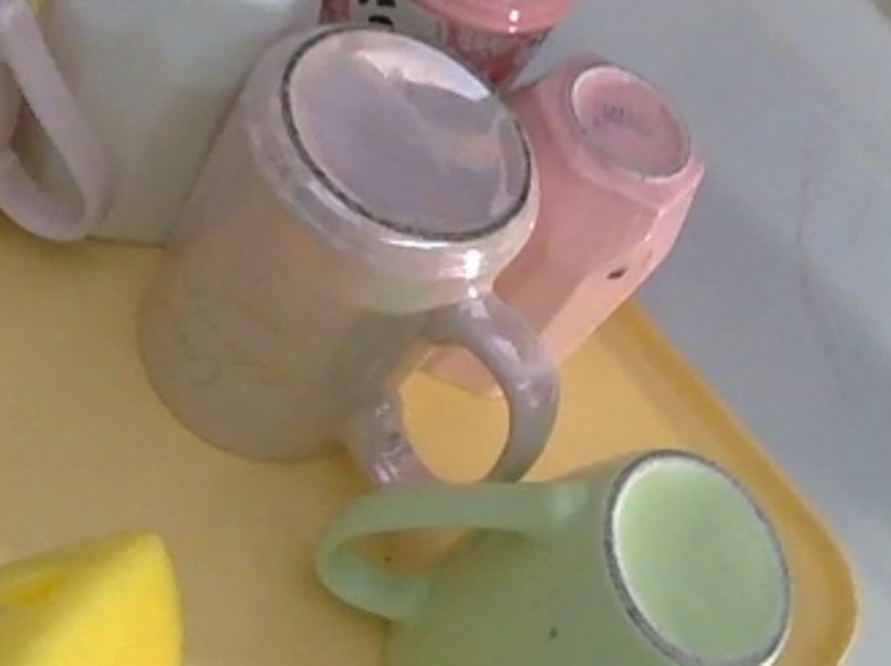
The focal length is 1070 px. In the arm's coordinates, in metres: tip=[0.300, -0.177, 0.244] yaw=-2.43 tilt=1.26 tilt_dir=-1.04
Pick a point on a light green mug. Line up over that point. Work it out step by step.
Light green mug: at (605, 615)
Spot straight below the gripper: below the picture
Offset right in the picture ≈ 0.091 m
Offset up in the picture ≈ 0.061 m
Picture right, in the arm's axes = (cos(yaw), sin(yaw)) = (cos(-2.43), sin(-2.43)) = (-0.757, -0.653)
Picture up, in the arm's axes = (-sin(yaw), cos(yaw)) = (0.653, -0.757)
Move = offset right × picture right + offset up × picture up = 0.091 × (-0.757, -0.653) + 0.061 × (0.653, -0.757) = (-0.029, -0.106) m
Target = tip + move = (0.300, -0.177) + (-0.029, -0.106) = (0.271, -0.283) m
Length of the move = √((-0.029)² + (-0.106)²) = 0.110 m
Lined up before moving (within 0.02 m)? 0.110 ≥ 0.02, so no
